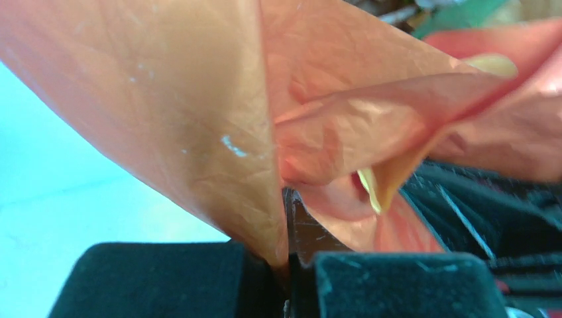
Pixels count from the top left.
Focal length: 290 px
Which of these is closer to the viewer: pixel (x=396, y=68) or pixel (x=452, y=293)?
a) pixel (x=452, y=293)
b) pixel (x=396, y=68)
Answer:
a
What distance is pixel (x=107, y=185) from the camera at?
a) 130 mm
b) 259 mm
c) 514 mm
d) 65 mm
Answer:
c
Camera-to-pixel (x=545, y=211) range?
a) 128 mm
b) 371 mm
c) 75 mm
d) 218 mm
Answer:
a
Is pixel (x=521, y=154) in excess of 100 mm from the lens?
a) Yes
b) No
Answer:
a
In the actual world, pixel (x=545, y=211) is how far from pixel (x=71, y=225)?
a) 592 mm
b) 296 mm
Answer:
a
distance from camera to pixel (x=141, y=227)?
a) 736 mm
b) 489 mm
Answer:
b
Taking 370 mm as the threshold, is pixel (x=71, y=225) beyond it from the camera?
a) No
b) Yes
Answer:
b
